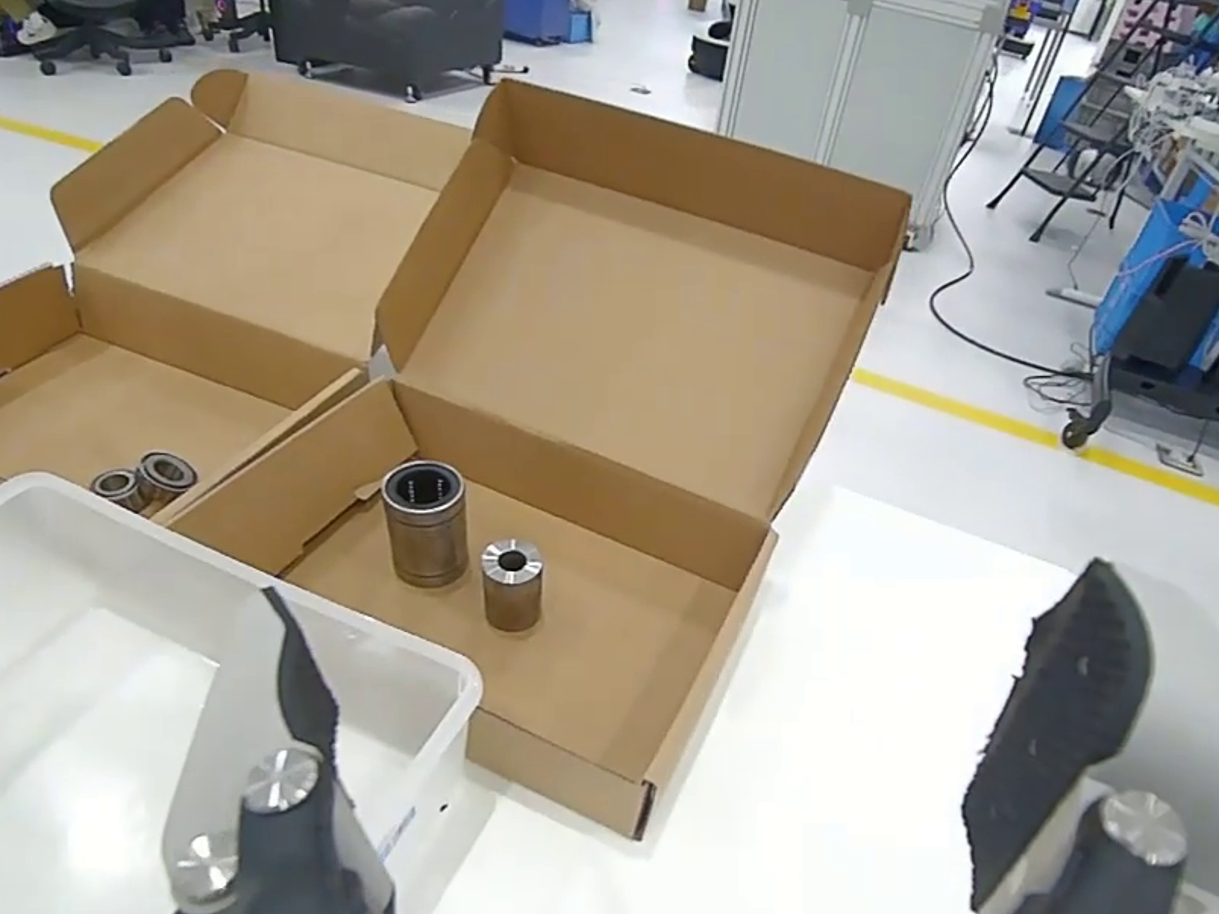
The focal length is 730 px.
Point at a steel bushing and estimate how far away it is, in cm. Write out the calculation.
Pixel: (425, 516)
Edge pixels: (422, 459), (428, 586)
Apparent span = √((428 − 422)² + (586 − 459)²) = 127 px
True span ≈ 8.4 cm
Depth = focal length × true span ÷ apparent span = 730 × 8.4 ÷ 127 = 48.3 cm
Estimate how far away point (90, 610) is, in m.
0.438
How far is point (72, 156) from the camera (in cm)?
216.9
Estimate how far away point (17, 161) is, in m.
2.104
